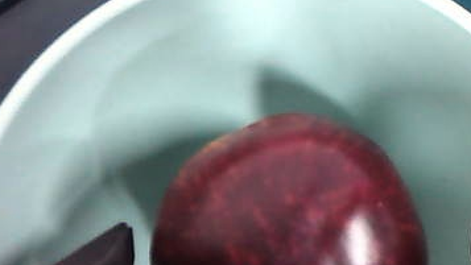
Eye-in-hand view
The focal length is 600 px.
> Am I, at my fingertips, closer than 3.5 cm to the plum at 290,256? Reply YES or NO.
YES
